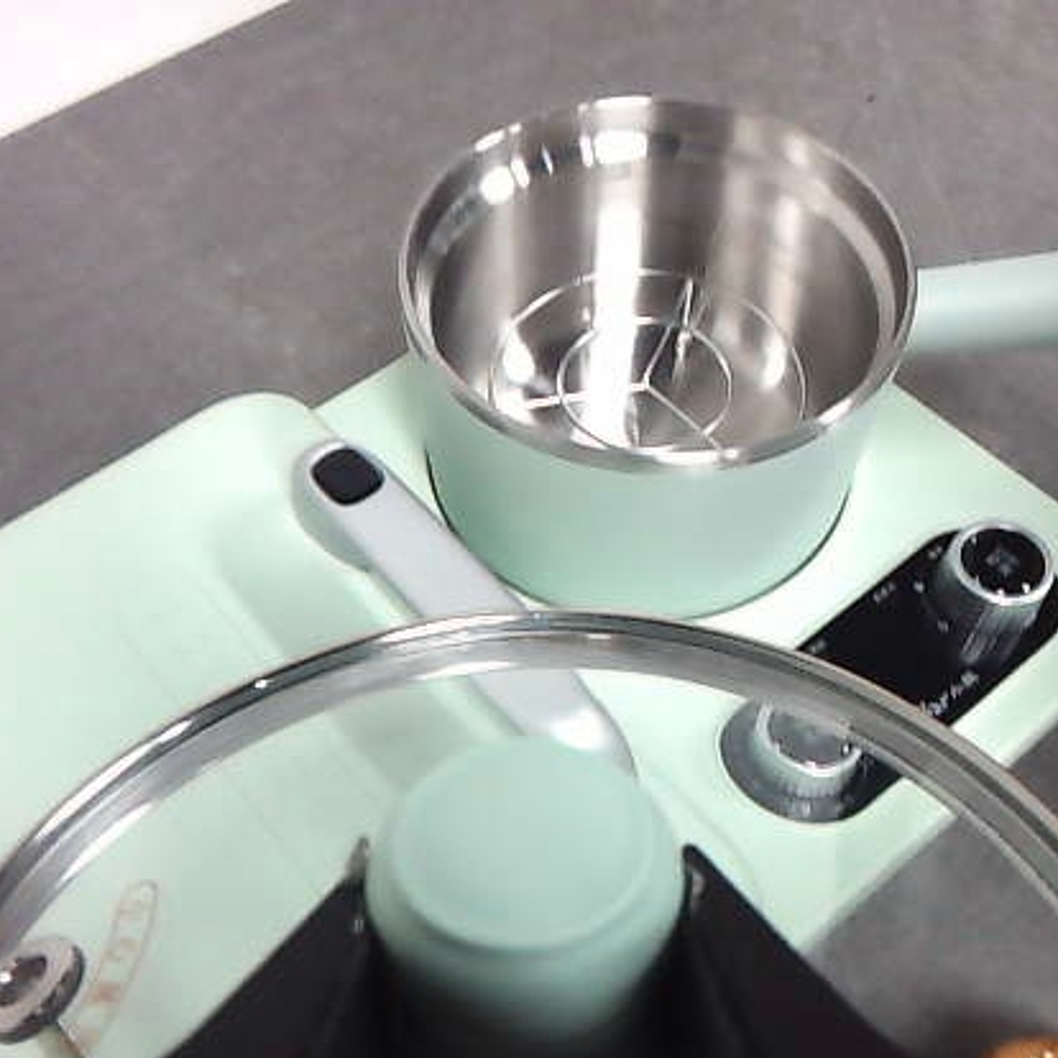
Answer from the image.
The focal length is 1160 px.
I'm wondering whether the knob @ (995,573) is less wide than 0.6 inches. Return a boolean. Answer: false
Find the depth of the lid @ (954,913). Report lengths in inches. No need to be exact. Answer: Roughly 15 inches.
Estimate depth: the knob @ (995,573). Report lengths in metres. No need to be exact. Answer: It's about 0.37 metres away.
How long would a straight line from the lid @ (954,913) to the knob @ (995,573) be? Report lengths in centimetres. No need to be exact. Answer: It's about 11 centimetres.
